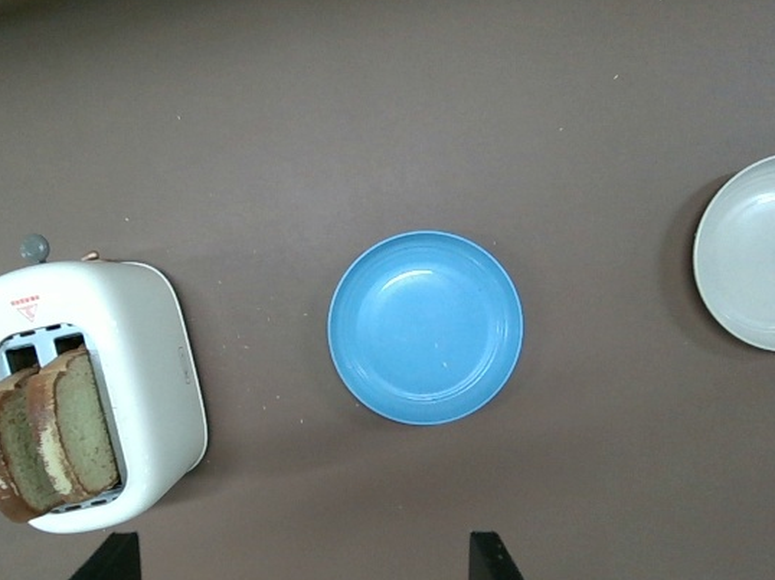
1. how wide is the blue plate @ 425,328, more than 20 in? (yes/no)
No.
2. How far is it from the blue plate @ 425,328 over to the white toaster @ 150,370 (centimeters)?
Approximately 28 cm.
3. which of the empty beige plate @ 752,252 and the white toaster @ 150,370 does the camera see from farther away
The empty beige plate.
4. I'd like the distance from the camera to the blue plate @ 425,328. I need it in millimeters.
Approximately 587 mm.
